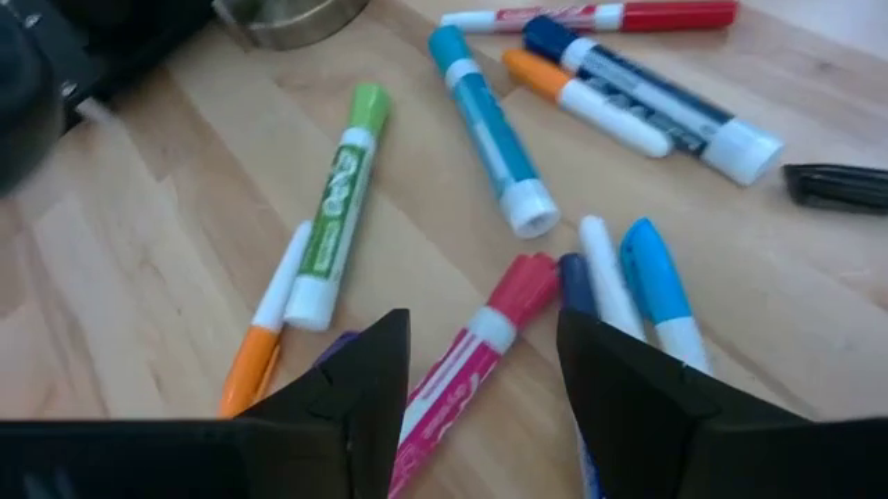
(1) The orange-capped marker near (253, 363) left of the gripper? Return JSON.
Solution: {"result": true}
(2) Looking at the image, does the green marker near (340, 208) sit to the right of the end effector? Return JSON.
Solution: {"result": false}
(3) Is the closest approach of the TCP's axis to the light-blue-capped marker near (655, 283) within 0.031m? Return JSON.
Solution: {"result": false}
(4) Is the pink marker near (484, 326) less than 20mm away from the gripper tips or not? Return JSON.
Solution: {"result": false}
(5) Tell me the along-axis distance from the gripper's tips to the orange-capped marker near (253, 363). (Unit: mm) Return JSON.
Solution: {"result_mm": 56}
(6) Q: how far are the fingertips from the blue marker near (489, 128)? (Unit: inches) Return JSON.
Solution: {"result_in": 4.2}
